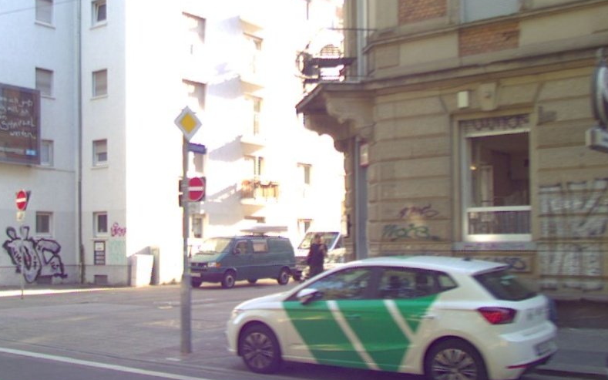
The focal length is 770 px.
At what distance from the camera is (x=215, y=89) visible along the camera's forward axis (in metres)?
33.1

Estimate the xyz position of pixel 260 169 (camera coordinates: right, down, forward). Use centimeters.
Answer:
(-210, -93, 3600)

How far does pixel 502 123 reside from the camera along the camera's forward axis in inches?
587

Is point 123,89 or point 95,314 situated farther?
point 123,89

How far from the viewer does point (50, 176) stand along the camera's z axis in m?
28.9

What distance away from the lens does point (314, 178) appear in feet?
130

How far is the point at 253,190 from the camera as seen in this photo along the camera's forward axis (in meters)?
33.9

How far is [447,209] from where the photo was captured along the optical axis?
15.0 m

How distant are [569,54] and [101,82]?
20.0 meters

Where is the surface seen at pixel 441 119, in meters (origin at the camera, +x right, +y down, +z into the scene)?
(2.55, -1.27, 15.16)

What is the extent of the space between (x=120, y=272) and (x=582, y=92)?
62.4 ft

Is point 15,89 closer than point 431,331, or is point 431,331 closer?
point 431,331

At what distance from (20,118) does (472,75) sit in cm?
1855

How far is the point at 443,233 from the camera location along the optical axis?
49.3 ft

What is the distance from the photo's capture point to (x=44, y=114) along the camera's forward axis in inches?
1136

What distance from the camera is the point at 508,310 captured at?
26.9 ft

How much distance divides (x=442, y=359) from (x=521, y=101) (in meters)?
7.14

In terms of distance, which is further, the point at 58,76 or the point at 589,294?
the point at 58,76

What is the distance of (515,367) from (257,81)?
27.6 m

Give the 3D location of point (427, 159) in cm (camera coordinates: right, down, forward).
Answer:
(230, -54, 1527)

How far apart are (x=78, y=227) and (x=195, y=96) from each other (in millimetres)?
7299

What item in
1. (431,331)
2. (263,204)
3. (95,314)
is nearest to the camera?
(431,331)

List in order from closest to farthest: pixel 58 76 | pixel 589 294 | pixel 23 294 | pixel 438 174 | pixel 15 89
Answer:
pixel 589 294 → pixel 438 174 → pixel 23 294 → pixel 15 89 → pixel 58 76
